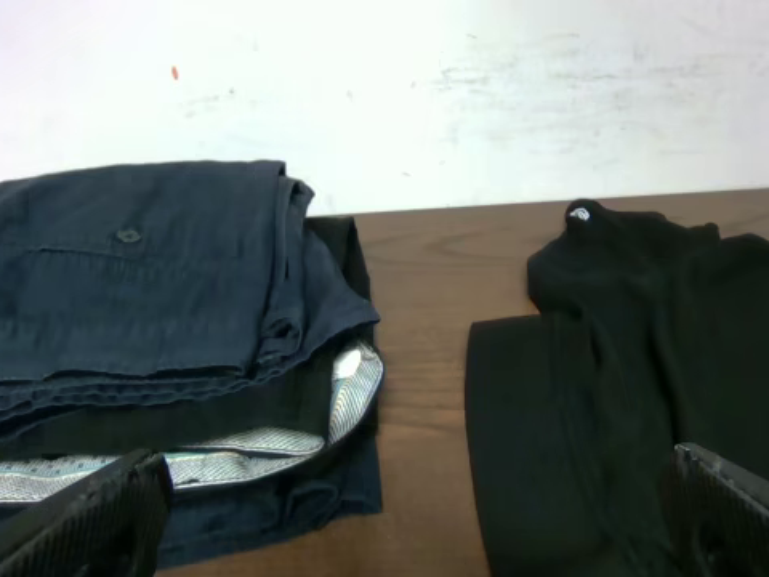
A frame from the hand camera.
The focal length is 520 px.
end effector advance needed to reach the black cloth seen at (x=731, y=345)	24.5 centimeters.
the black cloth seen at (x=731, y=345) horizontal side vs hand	Right.
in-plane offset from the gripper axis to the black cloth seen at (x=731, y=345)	Right by 22.5 centimeters, down by 12.7 centimeters.
